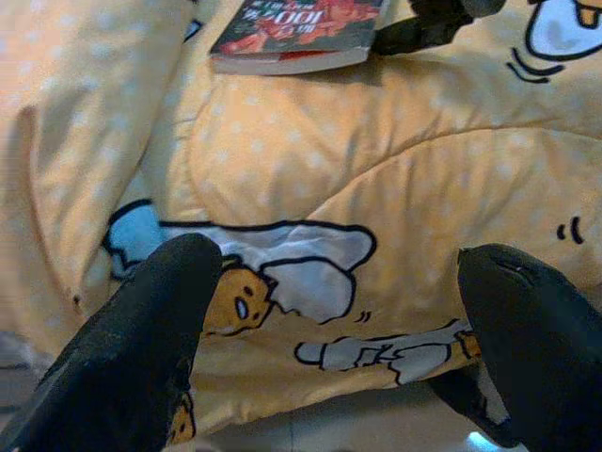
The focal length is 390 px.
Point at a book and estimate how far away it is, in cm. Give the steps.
Pixel: (273, 37)
Edge pixels: (219, 37), (373, 37)
Apparent size = 373 − 219 = 154 px
True size ≈ 14.0 cm
Depth = focal length × true size ÷ apparent size = 390 × 14.0 ÷ 154 = 35.5 cm
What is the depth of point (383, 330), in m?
0.446
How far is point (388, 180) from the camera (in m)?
0.302
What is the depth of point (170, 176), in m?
0.310
